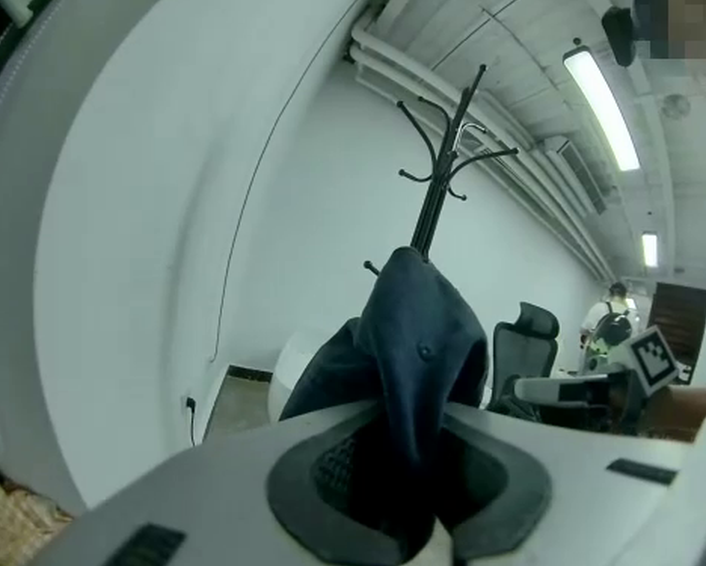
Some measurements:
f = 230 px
Q: Depth to the surface at (584, 187), please. Report lengths in meters. A rough figure will do. Digits only.
A: 1.6
Q: Along the viewing direction, how far away is the surface at (577, 304), in meters? A rough figure will do. Digits only.
A: 3.0
Q: I want to know how far the surface at (521, 375) is from the camera. Report lengths in meters. A rough figure will do. Digits only.
A: 1.0
Q: How far off is the surface at (329, 199) from whoever took this picture, in meters? A rough figure will do. Digits only.
A: 1.7
Q: How much distance lies between the surface at (577, 304) and the surface at (314, 136), point to point, in meters? A rough figure will do. Digits only.
A: 4.9
Q: In three-dimensional space, how far apart are the surface at (521, 375) and the surface at (584, 187), in meters? A rough figure will do. Digits only.
A: 2.3
